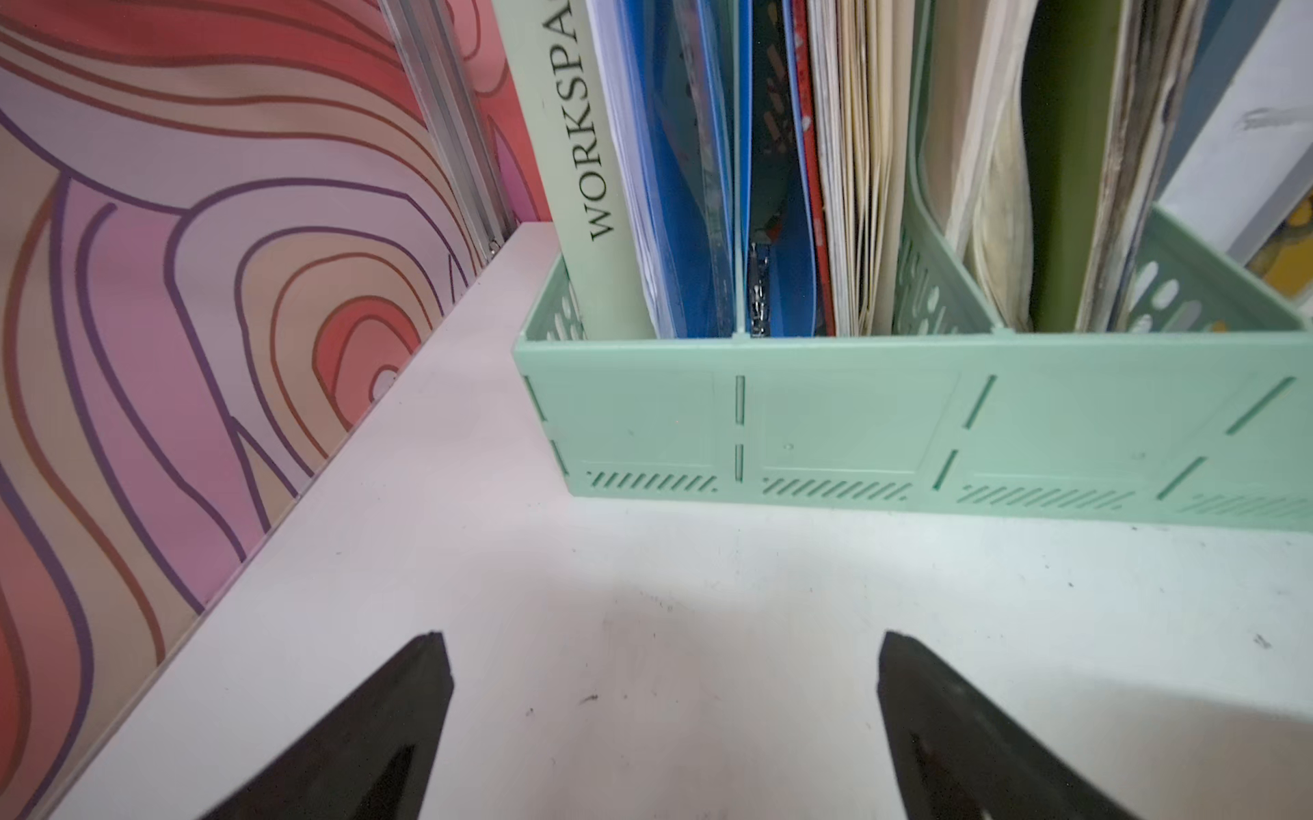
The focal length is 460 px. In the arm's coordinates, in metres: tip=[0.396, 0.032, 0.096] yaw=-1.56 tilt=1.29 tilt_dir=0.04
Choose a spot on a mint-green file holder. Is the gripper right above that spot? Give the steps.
Mint-green file holder: pixel (1156, 422)
Spot straight below the gripper: (683, 763)
Error right in the picture ≈ 0.162 m
Error up in the picture ≈ 0.071 m
Picture right, in the arm's axes = (cos(yaw), sin(yaw)) = (cos(-1.56), sin(-1.56)) = (0.011, -1.000)
Picture up, in the arm's axes = (-sin(yaw), cos(yaw)) = (1.000, 0.011)
Move = error right × picture right + error up × picture up = 0.162 × (0.011, -1.000) + 0.071 × (1.000, 0.011) = (0.073, -0.161) m
New position = tip + move = (0.396, 0.032) + (0.073, -0.161) = (0.469, -0.129) m
Distance to move = √(0.073² + (-0.161)²) = 0.177 m
Lined up (within 0.02 m)? 0.177 ≥ 0.02, so no
